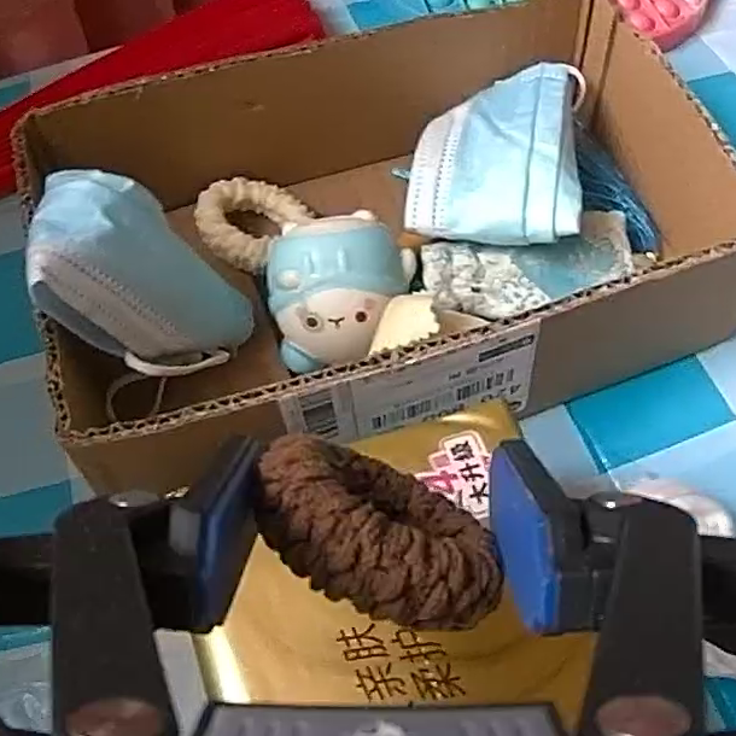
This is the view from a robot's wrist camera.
Which of the brown ruffled fabric scrunchie located at column 377, row 533 and the open cardboard box located at column 666, row 305 is at the front, depth-wise?
a: the open cardboard box
b: the brown ruffled fabric scrunchie
Answer: b
What distance separates the brown ruffled fabric scrunchie located at column 377, row 533 from the open cardboard box located at column 666, row 305?
a: 6.8 in
b: 11.3 in
Answer: a
I'm curious how long the brown ruffled fabric scrunchie located at column 377, row 533 is.
a: 2.3 in
b: 1.6 in
c: 3.3 in
Answer: b
